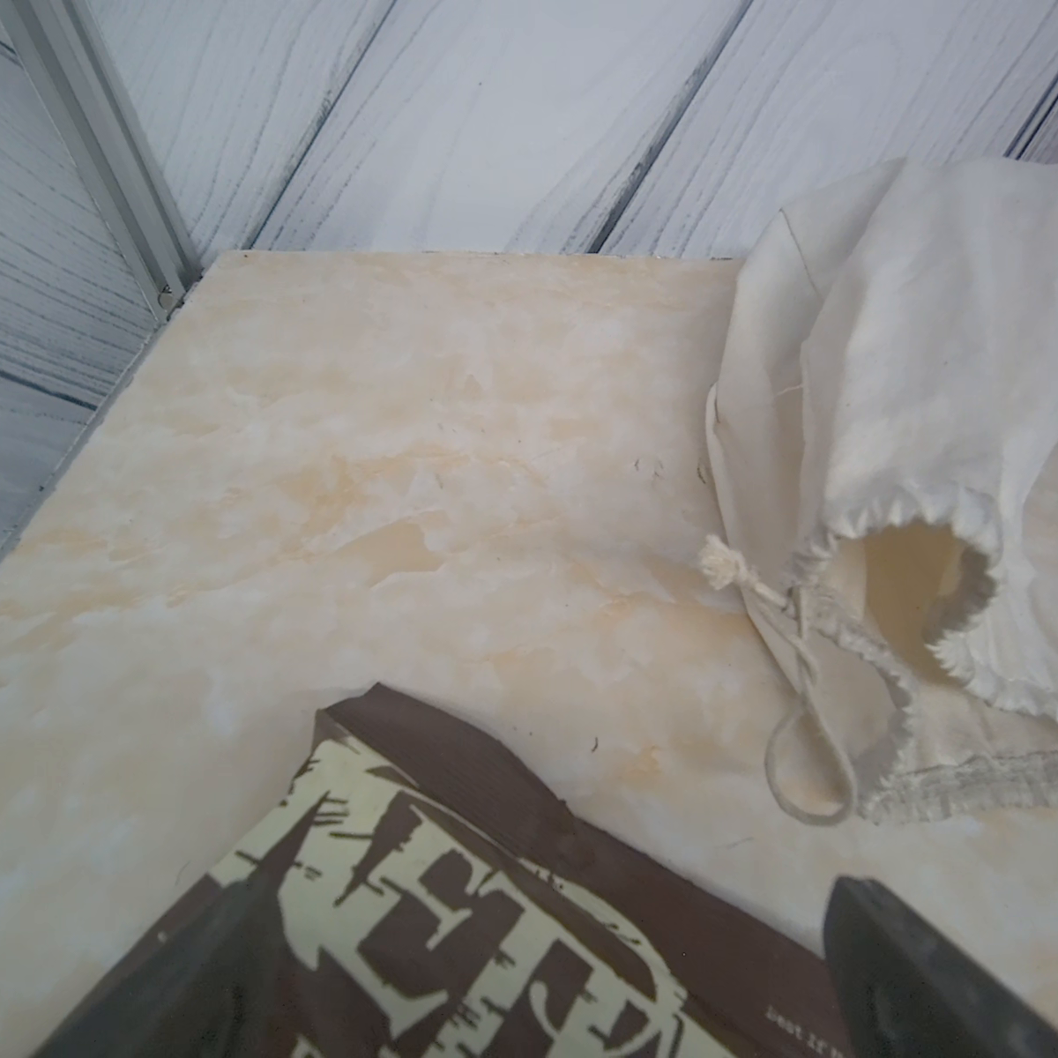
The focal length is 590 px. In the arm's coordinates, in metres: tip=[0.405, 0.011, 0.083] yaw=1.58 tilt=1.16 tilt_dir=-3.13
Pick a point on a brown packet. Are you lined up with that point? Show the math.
Brown packet: pixel (473, 925)
Spot straight below the gripper: (534, 935)
Error right in the image ≈ -0.012 m
Error up in the image ≈ 0.001 m
Image right, in the arm's axes = (cos(yaw), sin(yaw)) = (cos(1.58), sin(1.58)) = (-0.009, 1.000)
Image up, in the arm's axes = (-sin(yaw), cos(yaw)) = (-1.000, -0.009)
Move = error right * image right + error up * image up = -0.012 * (-0.009, 1.000) + 0.001 * (-1.000, -0.009) = (-0.001, -0.012) m
Target = tip + move = (0.405, 0.011) + (-0.001, -0.012) = (0.404, -0.001) m
Length of the move = sqrt((-0.001)^2 + (-0.012)^2) = 0.012 m
Lined up (within 0.02 m)? 0.012 < 0.02, so yes
